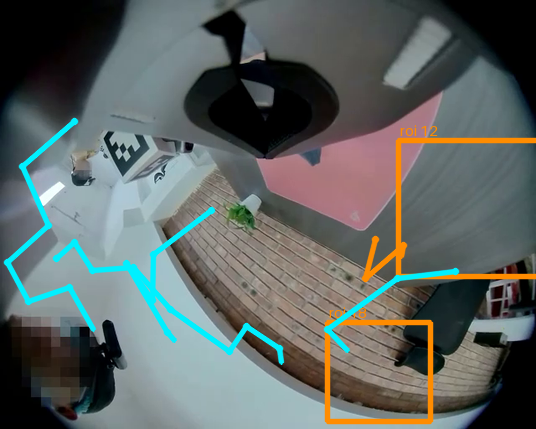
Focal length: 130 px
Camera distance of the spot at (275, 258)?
71.2 centimeters.
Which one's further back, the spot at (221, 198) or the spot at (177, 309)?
The spot at (221, 198).
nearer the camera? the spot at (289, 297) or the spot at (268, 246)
The spot at (289, 297).
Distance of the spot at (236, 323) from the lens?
58.1 centimeters.
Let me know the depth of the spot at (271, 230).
79.9 centimeters.
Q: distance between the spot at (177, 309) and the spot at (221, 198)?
88.0 centimeters.
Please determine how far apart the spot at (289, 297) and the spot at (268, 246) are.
30.9 centimeters.
